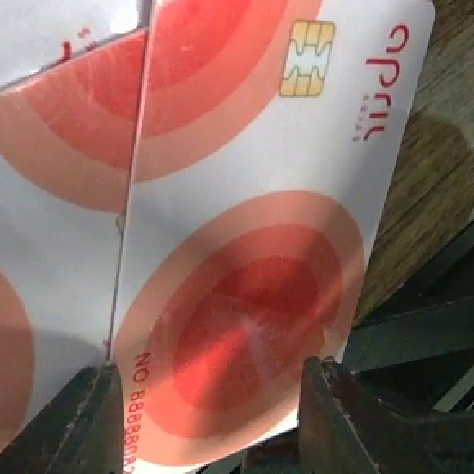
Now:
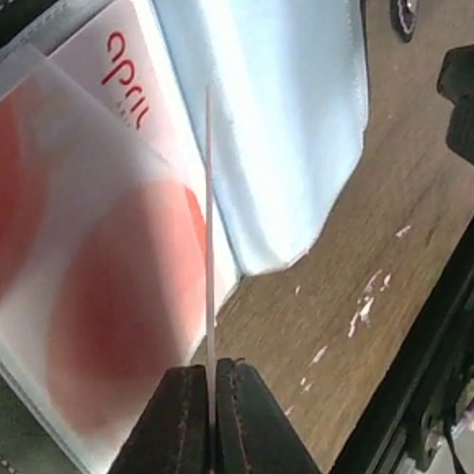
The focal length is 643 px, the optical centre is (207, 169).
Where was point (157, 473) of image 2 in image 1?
on the gripper
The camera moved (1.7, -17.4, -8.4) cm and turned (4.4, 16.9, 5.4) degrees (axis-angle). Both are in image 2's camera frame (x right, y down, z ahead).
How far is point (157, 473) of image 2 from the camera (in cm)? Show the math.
Same point in image 1: it moves with the camera, so can't triangulate
Depth by eye ≈ 6.2 cm
